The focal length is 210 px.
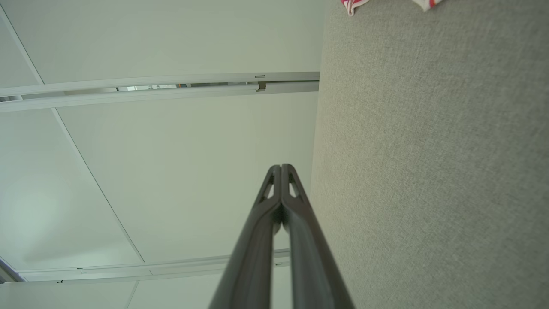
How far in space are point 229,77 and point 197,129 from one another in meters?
0.252

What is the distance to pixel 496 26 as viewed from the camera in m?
0.108

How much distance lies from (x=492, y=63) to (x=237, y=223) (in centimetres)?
118.2

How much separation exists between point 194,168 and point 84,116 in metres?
0.462

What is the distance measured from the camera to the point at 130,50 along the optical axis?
27.37 inches

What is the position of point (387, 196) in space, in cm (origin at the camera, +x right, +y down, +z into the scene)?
(11.8, 4.4, 21.5)

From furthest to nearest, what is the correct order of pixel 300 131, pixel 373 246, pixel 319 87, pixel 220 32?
pixel 300 131 → pixel 220 32 → pixel 319 87 → pixel 373 246

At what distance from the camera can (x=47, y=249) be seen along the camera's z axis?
1.139 meters

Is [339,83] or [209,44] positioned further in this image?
[209,44]

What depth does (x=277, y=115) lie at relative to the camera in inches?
33.73

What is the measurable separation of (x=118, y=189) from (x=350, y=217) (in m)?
1.102

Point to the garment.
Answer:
[352, 4]

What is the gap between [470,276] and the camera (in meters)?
0.139

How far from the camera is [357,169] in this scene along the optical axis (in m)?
0.274

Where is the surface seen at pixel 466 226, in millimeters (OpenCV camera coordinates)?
(132, 50, 138)

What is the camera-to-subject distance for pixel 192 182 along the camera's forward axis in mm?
1002

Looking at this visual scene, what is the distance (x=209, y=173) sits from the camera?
0.979 meters

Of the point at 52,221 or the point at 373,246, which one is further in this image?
the point at 52,221
